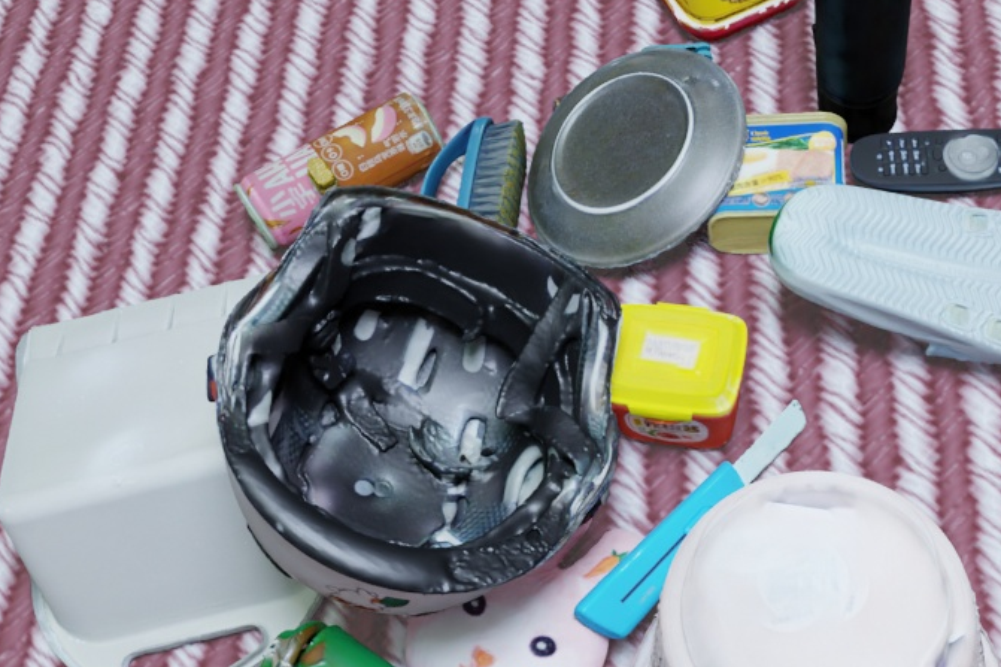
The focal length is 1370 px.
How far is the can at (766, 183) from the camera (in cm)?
96.5
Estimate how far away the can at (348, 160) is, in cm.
100.4
